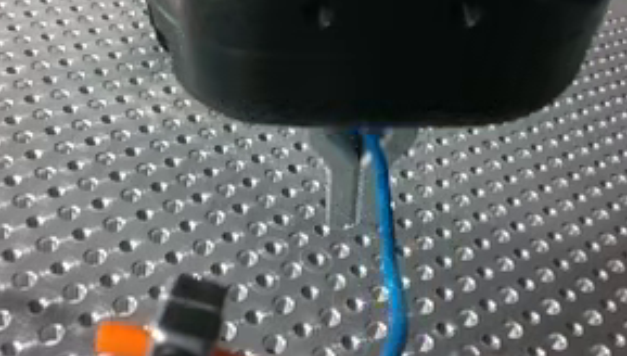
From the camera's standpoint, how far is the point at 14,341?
23.8 centimetres

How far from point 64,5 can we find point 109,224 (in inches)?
7.65

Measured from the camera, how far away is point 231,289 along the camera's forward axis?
278 mm

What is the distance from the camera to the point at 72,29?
1.313 feet

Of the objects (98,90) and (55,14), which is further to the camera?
(55,14)

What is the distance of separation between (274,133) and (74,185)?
0.11 m

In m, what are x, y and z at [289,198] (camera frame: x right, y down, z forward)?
(-0.012, 0.010, 0.327)

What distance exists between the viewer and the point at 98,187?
0.30 meters

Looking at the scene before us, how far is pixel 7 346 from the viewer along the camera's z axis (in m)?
0.24

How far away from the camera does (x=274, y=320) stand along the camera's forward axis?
10.63 inches

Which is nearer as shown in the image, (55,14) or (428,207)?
(428,207)

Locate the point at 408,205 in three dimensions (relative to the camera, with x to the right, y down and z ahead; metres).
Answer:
(0.050, 0.014, 0.344)

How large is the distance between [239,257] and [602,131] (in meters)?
0.28

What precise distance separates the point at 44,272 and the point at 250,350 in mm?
88

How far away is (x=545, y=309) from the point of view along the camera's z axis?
0.31 metres

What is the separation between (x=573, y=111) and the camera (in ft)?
1.51

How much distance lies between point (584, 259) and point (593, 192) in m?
0.07

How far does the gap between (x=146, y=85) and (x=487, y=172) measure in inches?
7.93

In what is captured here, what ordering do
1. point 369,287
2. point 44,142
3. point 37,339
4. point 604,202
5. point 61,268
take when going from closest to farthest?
point 37,339 → point 61,268 → point 369,287 → point 44,142 → point 604,202

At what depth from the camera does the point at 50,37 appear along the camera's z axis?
1.278ft

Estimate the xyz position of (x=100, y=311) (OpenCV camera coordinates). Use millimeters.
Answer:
(-82, 52, 255)

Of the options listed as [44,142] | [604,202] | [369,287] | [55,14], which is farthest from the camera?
[55,14]

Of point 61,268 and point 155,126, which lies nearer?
point 61,268
